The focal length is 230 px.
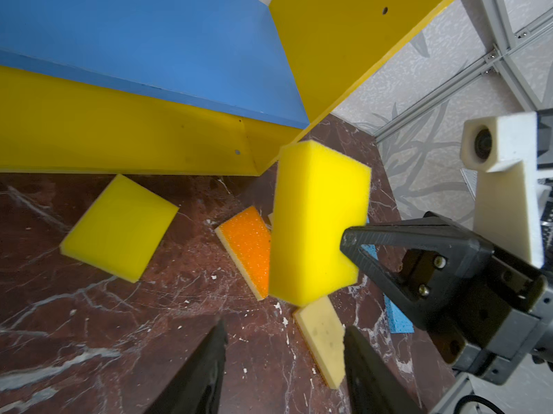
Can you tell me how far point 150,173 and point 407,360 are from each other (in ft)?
1.942

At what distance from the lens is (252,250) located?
33.5 cm

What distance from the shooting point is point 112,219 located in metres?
0.242

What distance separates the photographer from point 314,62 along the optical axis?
294mm

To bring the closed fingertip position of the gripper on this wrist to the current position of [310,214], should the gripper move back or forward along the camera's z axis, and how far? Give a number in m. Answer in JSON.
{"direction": "forward", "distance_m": 0.040}

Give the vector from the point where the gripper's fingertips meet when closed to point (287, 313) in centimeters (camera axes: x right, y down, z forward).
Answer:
(1.5, 10.2, 26.1)

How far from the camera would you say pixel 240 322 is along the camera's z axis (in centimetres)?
31.0

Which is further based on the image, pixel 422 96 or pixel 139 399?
pixel 422 96

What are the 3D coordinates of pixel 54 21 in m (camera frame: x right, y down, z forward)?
(-0.150, -0.118, 0.162)

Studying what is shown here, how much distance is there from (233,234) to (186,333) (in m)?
0.122

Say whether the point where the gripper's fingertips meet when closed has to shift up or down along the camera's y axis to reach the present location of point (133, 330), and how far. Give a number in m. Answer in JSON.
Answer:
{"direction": "down", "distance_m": 0.068}

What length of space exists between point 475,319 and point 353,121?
2.533 feet

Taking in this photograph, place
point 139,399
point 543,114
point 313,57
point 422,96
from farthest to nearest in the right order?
point 422,96 → point 313,57 → point 139,399 → point 543,114

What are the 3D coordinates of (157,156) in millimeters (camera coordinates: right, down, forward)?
(-156, -63, 312)

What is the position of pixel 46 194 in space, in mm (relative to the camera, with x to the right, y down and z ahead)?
(-231, -12, 242)

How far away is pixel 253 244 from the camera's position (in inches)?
13.29

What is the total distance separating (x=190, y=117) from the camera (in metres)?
0.361

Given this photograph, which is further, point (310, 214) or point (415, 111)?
point (415, 111)

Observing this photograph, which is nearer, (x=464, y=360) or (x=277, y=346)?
(x=464, y=360)

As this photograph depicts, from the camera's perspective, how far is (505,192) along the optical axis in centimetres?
13.8

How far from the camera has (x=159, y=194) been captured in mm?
306

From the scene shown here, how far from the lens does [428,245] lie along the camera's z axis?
0.144 m

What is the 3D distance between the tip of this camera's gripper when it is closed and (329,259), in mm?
67

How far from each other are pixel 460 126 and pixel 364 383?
33.70 inches

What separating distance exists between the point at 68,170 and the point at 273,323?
0.302 meters

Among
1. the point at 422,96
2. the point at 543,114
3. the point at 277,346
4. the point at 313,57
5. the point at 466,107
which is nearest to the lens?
the point at 543,114

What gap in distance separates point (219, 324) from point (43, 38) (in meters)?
0.203
